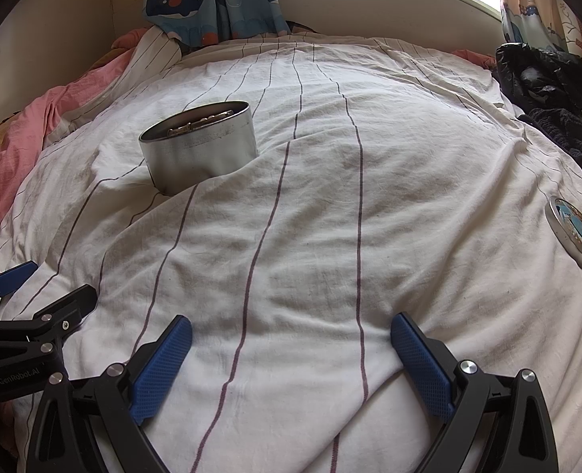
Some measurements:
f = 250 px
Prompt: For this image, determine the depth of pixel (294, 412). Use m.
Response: 0.075 meters

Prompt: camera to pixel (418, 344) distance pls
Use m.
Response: 0.079 meters

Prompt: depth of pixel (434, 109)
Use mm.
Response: 254 millimeters

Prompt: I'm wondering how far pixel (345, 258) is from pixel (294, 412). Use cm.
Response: 7.9 centimeters

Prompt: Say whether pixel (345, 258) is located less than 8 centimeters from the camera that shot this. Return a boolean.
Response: false

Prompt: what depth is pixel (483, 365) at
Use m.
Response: 0.073 meters

